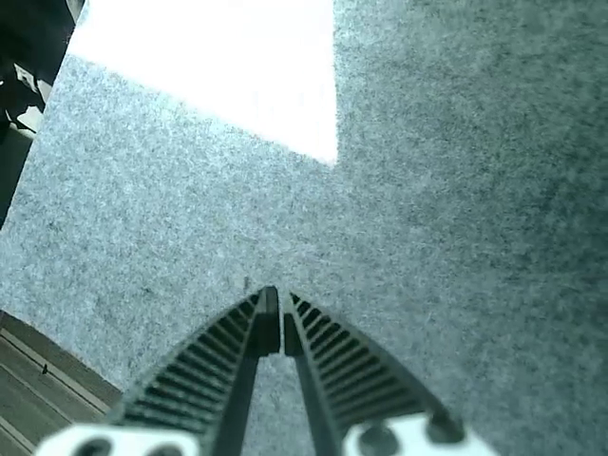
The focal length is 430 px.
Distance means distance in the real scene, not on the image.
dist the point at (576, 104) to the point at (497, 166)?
5.1 cm
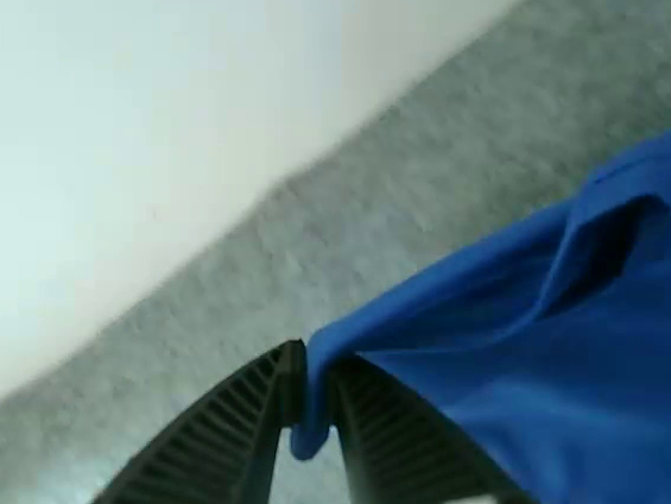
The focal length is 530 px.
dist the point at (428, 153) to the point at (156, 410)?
24.4 cm
